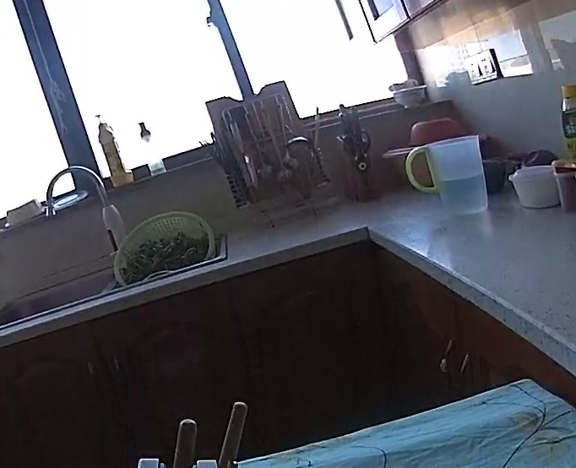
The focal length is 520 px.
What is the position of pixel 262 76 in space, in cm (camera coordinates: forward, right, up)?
(185.8, -7.3, 58.0)

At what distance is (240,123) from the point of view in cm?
152.1

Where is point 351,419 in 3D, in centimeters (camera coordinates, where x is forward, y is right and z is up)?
(129.0, 17.8, -47.0)

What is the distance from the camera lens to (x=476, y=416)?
464mm

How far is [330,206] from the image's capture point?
5.245 feet

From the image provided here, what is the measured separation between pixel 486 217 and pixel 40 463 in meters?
1.27

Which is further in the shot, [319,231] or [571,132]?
[319,231]

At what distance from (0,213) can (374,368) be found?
1.49m

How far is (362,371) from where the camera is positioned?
4.184 feet

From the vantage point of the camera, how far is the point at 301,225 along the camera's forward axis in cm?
143.7

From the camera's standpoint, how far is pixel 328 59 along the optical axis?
6.122ft

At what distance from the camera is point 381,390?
1287mm

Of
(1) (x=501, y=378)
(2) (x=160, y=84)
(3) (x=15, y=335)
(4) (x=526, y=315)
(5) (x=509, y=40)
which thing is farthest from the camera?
(2) (x=160, y=84)

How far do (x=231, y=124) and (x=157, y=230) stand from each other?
1.260 ft

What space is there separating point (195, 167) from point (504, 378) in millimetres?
1270

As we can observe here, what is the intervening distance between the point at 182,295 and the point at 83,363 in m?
0.31

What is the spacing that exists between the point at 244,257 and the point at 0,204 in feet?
3.79

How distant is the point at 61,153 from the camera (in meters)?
1.81

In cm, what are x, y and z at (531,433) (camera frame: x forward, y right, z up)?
(41.1, 23.0, -16.3)

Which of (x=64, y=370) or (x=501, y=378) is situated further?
(x=64, y=370)

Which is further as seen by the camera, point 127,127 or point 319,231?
point 127,127

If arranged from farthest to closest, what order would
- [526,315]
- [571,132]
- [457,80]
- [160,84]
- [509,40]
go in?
[160,84], [457,80], [509,40], [571,132], [526,315]

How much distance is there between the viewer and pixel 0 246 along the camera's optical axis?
5.337 feet
